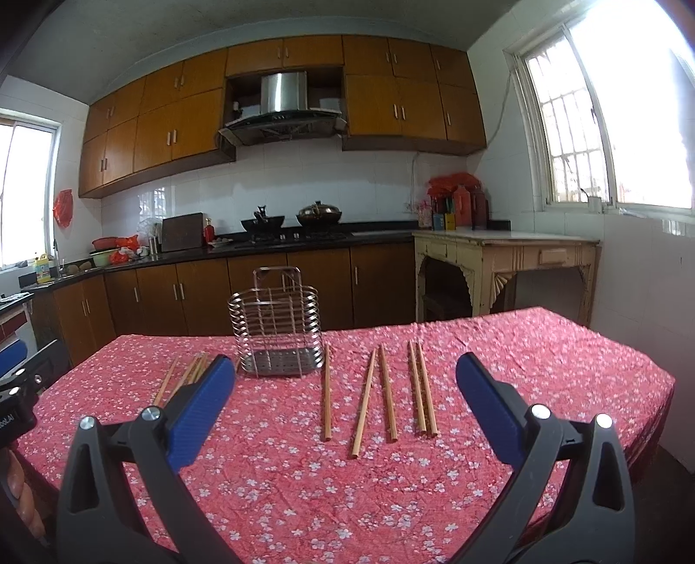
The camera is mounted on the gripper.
how far is the spot at (435, 128) from the spot at (290, 72) in real life
A. 8ft
B. 4ft
Answer:
B.
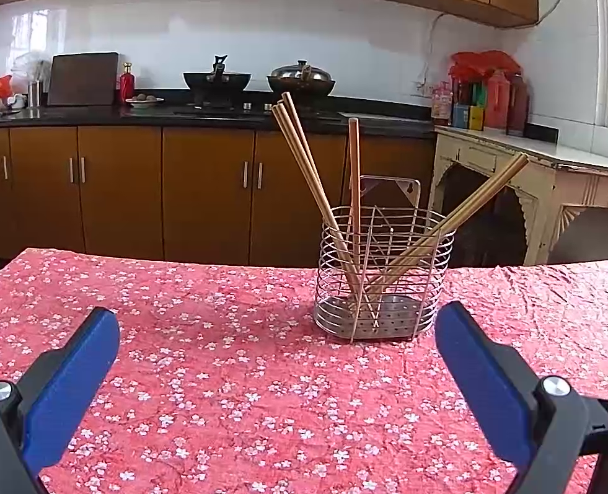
how far is the spot at (266, 33) from the spot at (493, 238) in real life
A. 2ft
B. 3ft
C. 1ft
D. 5ft
Answer:
D.
